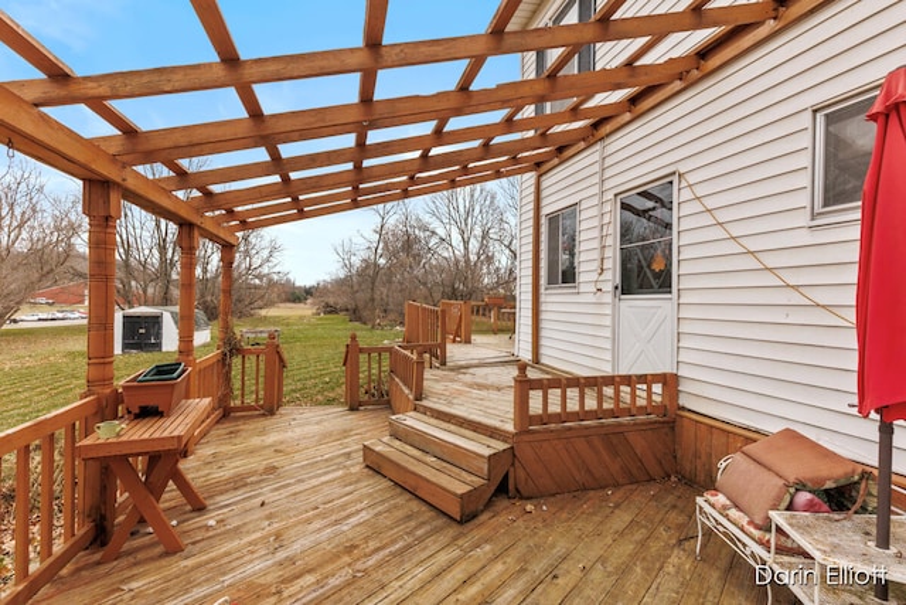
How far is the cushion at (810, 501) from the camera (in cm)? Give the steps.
Opposite edges: (790, 505), (830, 509)
Actual size ≈ 21.9 cm
Size in the image = √((830 - 790)² + (509 - 505)²) = 40 px
Focal length ≈ 390 px
Distance from the camera = focal length · actual size / size in the image = 390 · 21.9 / 40 = 213.5 cm
